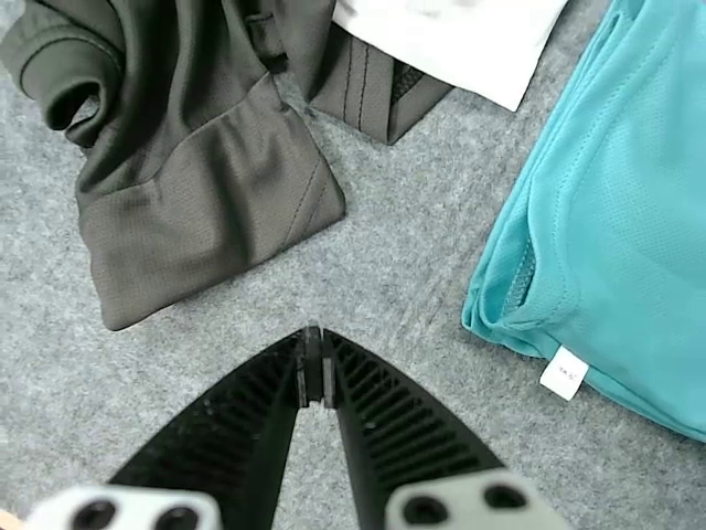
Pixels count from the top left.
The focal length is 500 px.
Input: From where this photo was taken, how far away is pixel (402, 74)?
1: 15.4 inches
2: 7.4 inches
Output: 2: 7.4 inches
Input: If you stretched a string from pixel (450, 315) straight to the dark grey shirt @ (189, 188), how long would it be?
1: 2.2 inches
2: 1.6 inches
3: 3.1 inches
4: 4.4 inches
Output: 4: 4.4 inches
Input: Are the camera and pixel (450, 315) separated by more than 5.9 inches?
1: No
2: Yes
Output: 2: Yes
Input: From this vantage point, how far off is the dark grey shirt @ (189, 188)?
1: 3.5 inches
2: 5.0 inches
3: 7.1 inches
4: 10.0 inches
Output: 3: 7.1 inches
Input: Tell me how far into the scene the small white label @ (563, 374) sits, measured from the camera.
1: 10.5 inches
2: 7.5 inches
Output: 2: 7.5 inches
